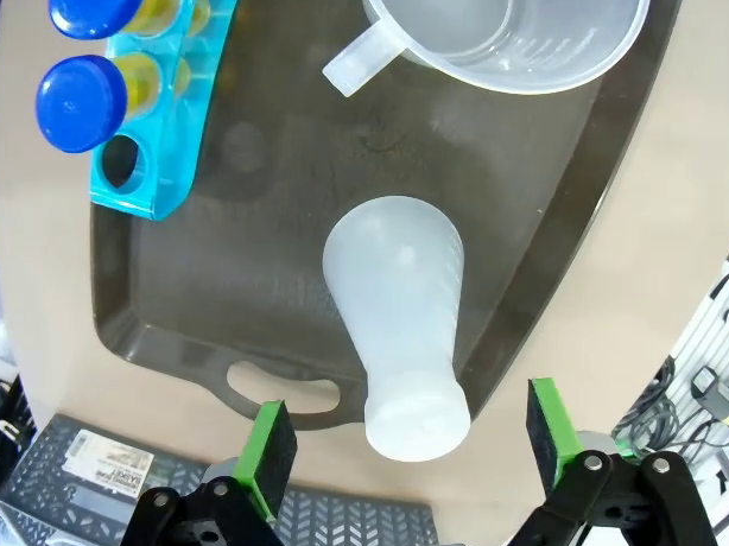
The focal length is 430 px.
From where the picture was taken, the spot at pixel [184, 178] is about 22.0 centimeters away.
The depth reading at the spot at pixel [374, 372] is 15.7 centimeters.
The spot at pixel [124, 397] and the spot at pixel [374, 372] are 29.4 centimeters apart.
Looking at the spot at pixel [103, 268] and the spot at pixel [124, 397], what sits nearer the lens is the spot at pixel [103, 268].
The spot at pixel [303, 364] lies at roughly 31.0 centimeters from the camera.
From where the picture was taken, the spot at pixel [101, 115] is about 11.8 centimeters away.
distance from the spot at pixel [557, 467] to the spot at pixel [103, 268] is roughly 26.9 centimeters
